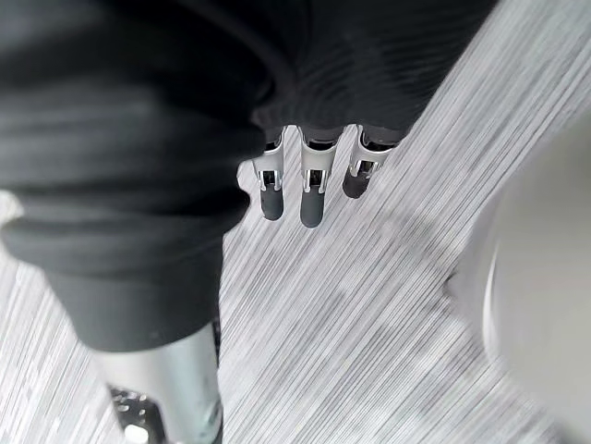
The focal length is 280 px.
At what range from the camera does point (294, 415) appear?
1.975 feet

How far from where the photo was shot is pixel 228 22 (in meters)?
0.04

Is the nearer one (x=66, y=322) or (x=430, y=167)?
(x=430, y=167)

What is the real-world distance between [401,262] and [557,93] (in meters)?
0.36

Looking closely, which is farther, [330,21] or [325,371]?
[325,371]

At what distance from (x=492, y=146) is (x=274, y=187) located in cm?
48.1

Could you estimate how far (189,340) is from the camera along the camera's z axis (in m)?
0.06

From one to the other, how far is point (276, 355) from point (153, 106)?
656mm

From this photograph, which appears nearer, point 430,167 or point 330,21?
point 330,21

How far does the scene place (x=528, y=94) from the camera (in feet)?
1.46

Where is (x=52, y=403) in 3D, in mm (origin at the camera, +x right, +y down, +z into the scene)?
(-638, 460, 742)

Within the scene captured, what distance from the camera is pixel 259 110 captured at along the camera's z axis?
0.06 meters

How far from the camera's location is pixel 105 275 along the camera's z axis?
0.05m

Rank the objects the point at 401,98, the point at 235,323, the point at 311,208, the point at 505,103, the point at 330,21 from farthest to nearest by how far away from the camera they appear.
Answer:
the point at 235,323 > the point at 505,103 > the point at 311,208 > the point at 401,98 > the point at 330,21

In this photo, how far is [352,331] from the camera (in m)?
0.55

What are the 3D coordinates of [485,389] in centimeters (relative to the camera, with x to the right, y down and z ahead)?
(32.6, 25.6, 45.3)

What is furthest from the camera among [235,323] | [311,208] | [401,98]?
[235,323]

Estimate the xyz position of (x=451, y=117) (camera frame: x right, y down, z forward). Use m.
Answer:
(0.292, -0.209, 0.493)

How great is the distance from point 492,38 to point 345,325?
581 mm

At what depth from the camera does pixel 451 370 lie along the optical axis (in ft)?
1.56

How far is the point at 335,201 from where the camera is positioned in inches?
22.91

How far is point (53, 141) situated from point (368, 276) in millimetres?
548

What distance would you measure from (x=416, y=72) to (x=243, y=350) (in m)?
0.70
